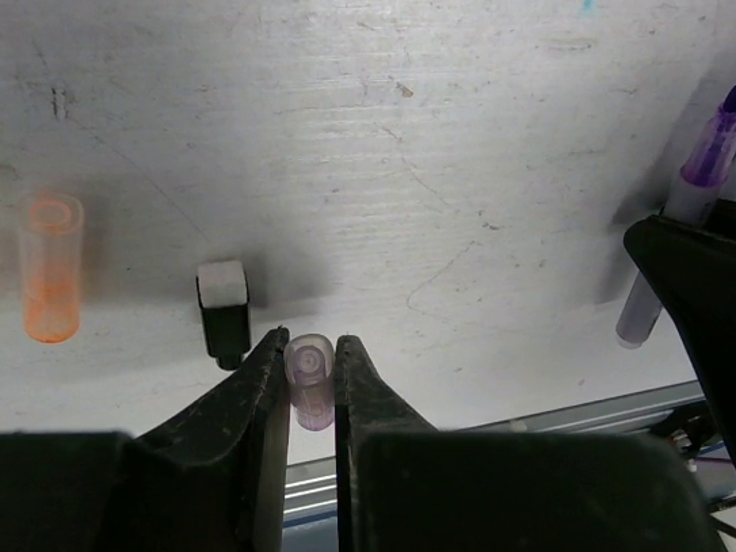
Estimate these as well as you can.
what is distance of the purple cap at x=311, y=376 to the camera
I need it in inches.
5.3
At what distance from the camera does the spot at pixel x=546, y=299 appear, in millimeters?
199
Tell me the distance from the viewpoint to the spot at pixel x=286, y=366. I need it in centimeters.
12.3
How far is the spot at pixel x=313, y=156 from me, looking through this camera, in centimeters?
11.9
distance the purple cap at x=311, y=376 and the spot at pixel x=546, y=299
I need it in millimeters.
105
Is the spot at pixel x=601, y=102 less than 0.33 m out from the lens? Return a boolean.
true
